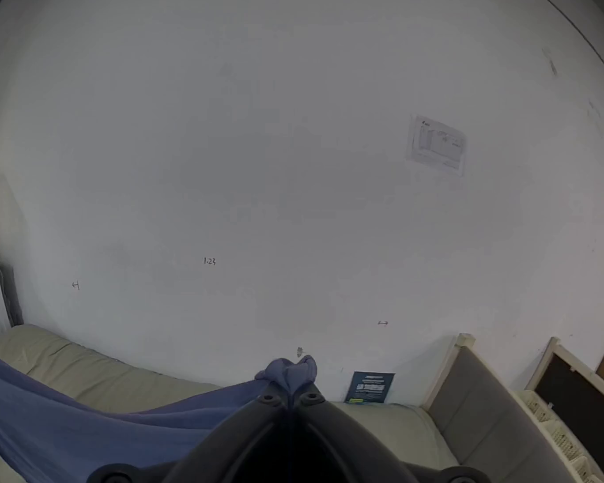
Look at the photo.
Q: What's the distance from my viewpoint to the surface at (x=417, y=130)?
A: About 72.9 centimeters
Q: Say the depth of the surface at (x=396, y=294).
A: About 80.2 centimeters
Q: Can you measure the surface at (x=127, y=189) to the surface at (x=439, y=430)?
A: About 141.1 centimeters
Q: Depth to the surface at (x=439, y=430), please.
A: About 63.9 centimeters
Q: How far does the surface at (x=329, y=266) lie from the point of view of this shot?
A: About 78.3 centimeters
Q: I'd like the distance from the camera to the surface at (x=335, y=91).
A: About 70.7 centimeters
